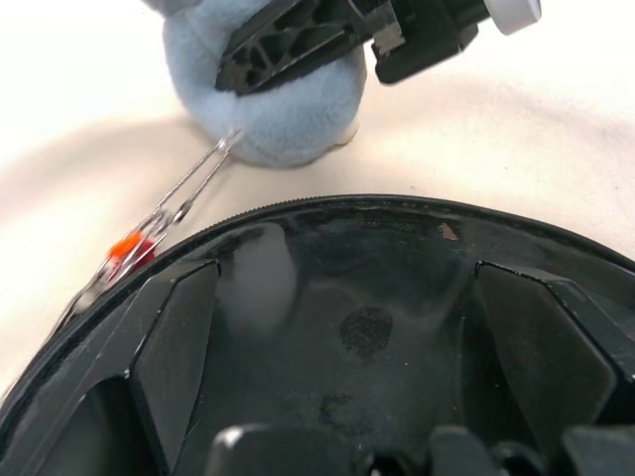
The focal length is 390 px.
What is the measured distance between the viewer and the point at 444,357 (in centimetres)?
10.0

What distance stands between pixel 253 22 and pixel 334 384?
0.367ft

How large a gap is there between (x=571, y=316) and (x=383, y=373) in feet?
0.151

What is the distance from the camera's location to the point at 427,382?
0.096m

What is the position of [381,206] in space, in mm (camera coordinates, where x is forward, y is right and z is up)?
(134, 22, 11)

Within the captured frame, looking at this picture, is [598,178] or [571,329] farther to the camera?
[598,178]

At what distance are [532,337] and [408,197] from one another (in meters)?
0.069

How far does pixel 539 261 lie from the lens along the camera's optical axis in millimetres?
122

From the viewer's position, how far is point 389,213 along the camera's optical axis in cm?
13.3

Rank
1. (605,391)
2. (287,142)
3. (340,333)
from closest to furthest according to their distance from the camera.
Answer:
1. (605,391)
2. (340,333)
3. (287,142)

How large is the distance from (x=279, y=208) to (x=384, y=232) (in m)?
0.035

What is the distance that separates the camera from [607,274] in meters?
0.119

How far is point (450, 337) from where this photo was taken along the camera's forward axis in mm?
103

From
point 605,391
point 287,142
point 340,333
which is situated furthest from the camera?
point 287,142

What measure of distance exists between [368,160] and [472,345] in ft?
0.347

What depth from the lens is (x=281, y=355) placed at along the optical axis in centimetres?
10.1

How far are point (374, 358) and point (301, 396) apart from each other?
0.069 ft

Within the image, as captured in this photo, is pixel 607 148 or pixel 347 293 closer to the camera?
pixel 347 293

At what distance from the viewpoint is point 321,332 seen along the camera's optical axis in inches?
4.18

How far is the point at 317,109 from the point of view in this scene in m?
0.142

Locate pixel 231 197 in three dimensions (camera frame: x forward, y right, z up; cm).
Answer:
(15.8, -3.4, 1.7)

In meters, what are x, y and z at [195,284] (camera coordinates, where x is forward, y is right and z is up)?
(0.083, -0.026, -0.009)

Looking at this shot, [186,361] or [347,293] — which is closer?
[186,361]
